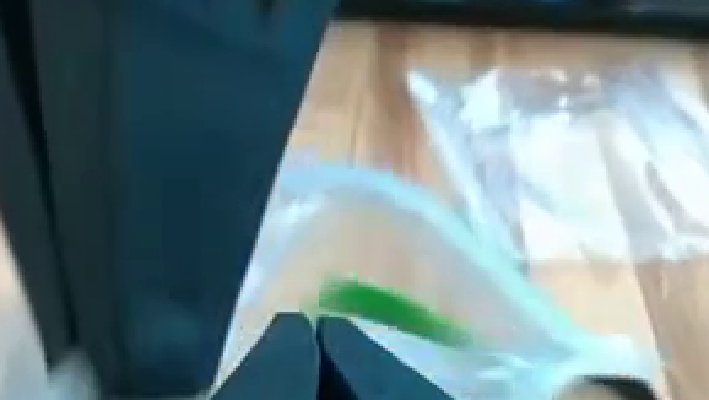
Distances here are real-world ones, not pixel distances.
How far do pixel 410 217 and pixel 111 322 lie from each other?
30.2 centimetres

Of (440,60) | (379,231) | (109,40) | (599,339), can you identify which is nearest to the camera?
(109,40)

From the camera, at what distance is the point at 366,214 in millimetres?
369

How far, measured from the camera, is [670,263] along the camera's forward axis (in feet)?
1.213

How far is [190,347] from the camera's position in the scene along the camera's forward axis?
0.077 metres

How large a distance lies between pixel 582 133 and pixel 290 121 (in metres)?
0.379

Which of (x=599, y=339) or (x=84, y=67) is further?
(x=599, y=339)

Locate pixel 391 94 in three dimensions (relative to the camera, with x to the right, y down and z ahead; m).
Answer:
(0.019, -0.060, 0.464)

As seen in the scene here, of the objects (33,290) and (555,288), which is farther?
(555,288)

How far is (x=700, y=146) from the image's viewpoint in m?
0.442

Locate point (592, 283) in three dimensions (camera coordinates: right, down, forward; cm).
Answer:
(10.1, 3.6, 35.7)

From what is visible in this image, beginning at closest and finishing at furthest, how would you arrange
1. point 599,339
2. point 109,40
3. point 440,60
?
point 109,40, point 599,339, point 440,60

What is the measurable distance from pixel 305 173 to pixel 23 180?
32.2 centimetres

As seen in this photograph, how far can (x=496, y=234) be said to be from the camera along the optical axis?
37.6 centimetres

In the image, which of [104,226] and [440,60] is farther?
[440,60]

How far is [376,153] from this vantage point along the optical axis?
16.54 inches

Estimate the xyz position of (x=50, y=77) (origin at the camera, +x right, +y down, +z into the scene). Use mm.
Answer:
(-29, -12, 72)

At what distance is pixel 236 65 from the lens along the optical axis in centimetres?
8.1

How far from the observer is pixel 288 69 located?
8.7 centimetres

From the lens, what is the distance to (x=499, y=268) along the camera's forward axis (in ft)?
1.150

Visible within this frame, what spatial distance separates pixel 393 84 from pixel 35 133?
40.6 cm

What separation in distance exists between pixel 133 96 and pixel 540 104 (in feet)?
1.356
